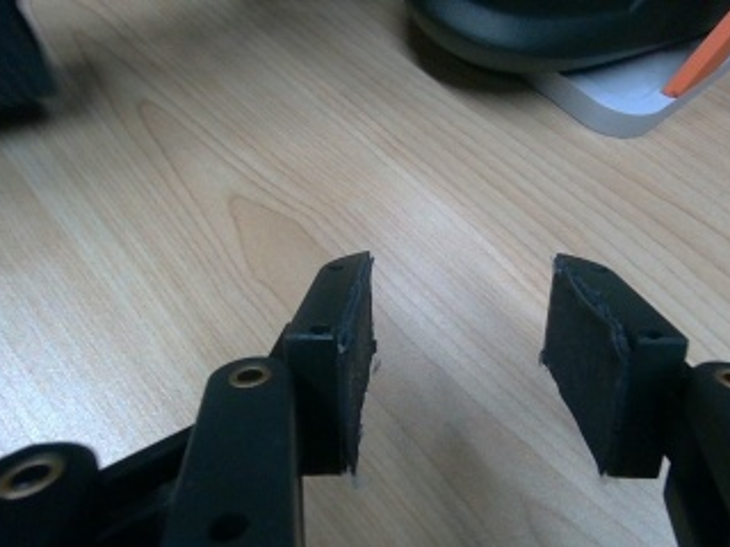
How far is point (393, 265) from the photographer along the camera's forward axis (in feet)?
0.53

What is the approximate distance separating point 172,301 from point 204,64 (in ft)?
0.35

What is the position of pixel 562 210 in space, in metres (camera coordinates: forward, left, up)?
(0.175, -0.072, 0.023)

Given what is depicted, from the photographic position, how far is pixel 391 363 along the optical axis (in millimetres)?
142

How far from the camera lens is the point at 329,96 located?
0.656 feet

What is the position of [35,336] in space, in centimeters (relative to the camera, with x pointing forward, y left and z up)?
(14.3, 8.9, -1.7)

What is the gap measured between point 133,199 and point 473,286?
0.374ft

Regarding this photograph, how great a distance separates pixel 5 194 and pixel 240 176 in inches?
2.81

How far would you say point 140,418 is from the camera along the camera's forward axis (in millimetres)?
133

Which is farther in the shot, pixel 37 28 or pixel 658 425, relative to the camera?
pixel 37 28

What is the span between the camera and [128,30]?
8.40 inches

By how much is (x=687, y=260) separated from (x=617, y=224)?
27mm

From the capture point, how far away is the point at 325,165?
181 mm

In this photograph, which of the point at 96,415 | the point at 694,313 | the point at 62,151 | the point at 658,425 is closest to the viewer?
the point at 658,425

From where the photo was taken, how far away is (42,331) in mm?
144

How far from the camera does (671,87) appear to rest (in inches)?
7.52

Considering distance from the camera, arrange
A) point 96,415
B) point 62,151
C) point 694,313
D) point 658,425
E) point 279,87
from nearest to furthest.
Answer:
point 658,425 < point 96,415 < point 694,313 < point 62,151 < point 279,87

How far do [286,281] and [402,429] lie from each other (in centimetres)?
5.7

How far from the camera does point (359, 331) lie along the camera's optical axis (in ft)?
0.29

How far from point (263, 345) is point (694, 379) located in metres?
0.11

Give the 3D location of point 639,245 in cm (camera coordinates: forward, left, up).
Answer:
(16.8, -9.8, 1.0)

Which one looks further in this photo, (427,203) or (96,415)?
(427,203)

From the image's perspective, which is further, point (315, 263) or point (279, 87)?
point (279, 87)
